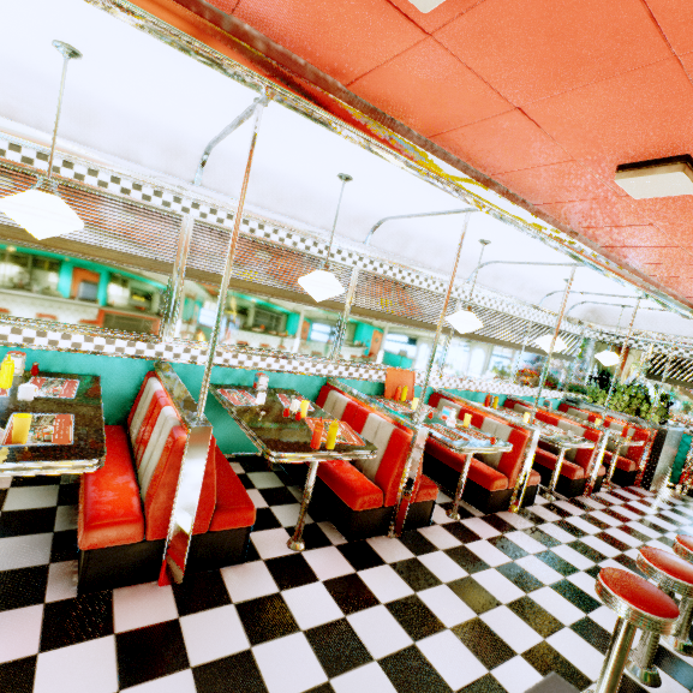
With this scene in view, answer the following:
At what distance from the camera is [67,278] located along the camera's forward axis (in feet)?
10.6

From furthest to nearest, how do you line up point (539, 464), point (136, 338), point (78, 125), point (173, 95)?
point (539, 464), point (136, 338), point (78, 125), point (173, 95)

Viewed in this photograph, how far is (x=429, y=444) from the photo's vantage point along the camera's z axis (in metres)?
5.35

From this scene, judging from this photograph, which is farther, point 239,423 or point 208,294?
point 208,294

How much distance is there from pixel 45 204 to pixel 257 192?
1977 mm

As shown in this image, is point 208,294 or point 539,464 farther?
point 539,464

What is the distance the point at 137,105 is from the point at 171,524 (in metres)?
2.94

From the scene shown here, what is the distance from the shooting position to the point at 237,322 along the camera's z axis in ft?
13.5

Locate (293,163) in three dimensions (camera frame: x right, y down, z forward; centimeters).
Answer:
(-46, -157, 328)

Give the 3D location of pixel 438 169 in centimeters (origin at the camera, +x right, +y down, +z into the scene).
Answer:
(63, -121, 263)

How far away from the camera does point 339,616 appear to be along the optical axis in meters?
2.59

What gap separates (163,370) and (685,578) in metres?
4.13

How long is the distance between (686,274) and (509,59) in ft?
13.8

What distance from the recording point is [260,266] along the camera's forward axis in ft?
13.4

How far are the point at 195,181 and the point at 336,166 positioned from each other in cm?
135

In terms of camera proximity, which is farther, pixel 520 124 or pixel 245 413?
pixel 245 413

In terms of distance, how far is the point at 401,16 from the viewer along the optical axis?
5.07 feet

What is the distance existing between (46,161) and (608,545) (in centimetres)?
676

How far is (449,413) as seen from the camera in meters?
4.74

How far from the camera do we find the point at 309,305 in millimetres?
4478

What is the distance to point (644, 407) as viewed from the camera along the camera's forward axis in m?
7.43

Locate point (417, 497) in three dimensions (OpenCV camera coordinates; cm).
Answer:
(69, 149, 382)

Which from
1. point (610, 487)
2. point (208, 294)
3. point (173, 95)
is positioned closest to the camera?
point (173, 95)
